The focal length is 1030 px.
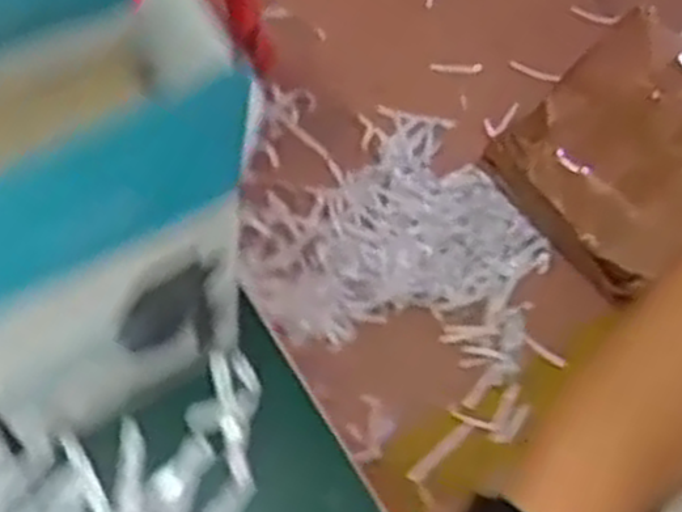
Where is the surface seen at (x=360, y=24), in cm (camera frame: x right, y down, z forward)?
(3.6, -41.7, 187.7)

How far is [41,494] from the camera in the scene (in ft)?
2.178

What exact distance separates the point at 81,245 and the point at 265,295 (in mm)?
1112

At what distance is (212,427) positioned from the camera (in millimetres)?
680

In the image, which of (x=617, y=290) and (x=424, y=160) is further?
(x=424, y=160)

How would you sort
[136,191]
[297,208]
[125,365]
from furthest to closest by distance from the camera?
1. [297,208]
2. [125,365]
3. [136,191]

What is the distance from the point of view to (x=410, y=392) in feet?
4.961

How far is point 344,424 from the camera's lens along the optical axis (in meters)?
1.498

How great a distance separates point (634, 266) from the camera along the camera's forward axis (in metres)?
1.552

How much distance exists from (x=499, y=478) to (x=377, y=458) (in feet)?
0.596

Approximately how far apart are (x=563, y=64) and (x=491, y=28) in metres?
0.157

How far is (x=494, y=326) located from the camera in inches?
60.69

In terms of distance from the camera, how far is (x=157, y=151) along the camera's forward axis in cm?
42.0

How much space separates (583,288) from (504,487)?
33.5 centimetres

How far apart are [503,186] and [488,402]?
34.2 centimetres

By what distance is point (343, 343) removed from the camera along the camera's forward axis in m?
1.530

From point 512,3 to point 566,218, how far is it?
0.480m

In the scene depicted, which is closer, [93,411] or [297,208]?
[93,411]

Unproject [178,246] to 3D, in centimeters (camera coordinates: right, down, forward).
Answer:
(-7.8, -0.4, 50.1)

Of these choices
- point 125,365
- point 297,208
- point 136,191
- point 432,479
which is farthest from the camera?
point 297,208

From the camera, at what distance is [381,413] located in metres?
1.493

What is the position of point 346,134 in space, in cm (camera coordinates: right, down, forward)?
(1.0, -20.5, 175.1)

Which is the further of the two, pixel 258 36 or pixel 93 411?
pixel 258 36
